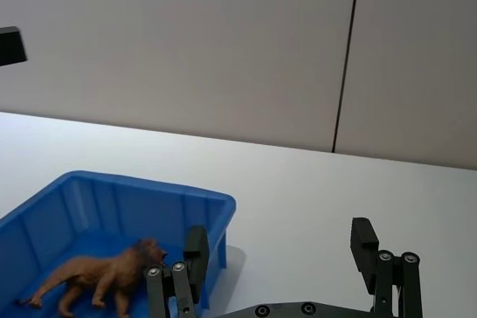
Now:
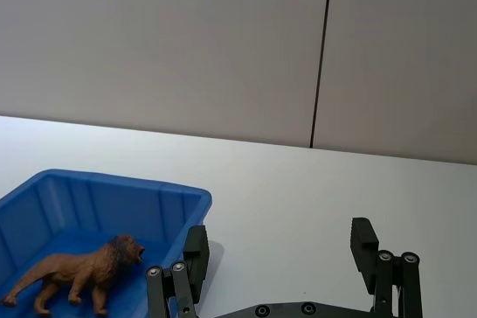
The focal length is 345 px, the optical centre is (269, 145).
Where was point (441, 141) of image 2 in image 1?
[471, 149]
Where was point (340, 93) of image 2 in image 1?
[365, 98]
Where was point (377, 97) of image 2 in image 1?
[404, 102]
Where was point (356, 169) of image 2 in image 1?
[381, 176]
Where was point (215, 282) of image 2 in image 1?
[237, 290]
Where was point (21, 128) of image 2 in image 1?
[47, 129]
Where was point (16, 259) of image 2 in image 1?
[41, 259]
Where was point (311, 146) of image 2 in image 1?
[333, 151]
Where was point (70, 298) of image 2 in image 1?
[93, 302]
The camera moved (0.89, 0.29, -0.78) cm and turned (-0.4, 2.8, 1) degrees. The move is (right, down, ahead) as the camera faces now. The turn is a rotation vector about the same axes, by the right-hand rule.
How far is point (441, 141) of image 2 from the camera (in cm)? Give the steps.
Match in image 1: (471, 149)
Lens distortion: small
With the camera's turn undone = (471, 149) rotated by (0.4, -2.8, -1) degrees = (449, 143)
Disparity in x = 449 − 441 = 8 px, too small to triangulate
Depth by eye ≈ 53.4 cm
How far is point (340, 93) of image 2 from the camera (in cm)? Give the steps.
Match in image 1: (365, 98)
Lens distortion: small
With the camera's turn undone = (365, 98) rotated by (0.4, -2.8, -1) degrees = (346, 95)
Disparity in x = 346 − 340 = 6 px, too small to triangulate
Depth by eye ≈ 52.6 cm
